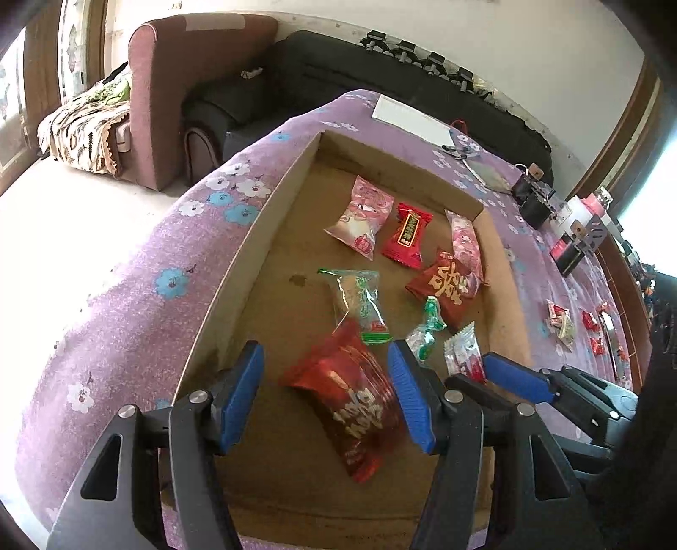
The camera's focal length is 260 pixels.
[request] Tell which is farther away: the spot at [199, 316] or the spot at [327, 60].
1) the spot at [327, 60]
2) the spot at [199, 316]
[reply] 1)
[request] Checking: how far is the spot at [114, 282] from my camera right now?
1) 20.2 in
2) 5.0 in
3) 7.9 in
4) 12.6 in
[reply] 2)
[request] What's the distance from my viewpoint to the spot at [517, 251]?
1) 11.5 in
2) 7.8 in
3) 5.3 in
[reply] 1)
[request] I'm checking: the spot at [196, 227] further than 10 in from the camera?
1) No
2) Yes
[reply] 1)
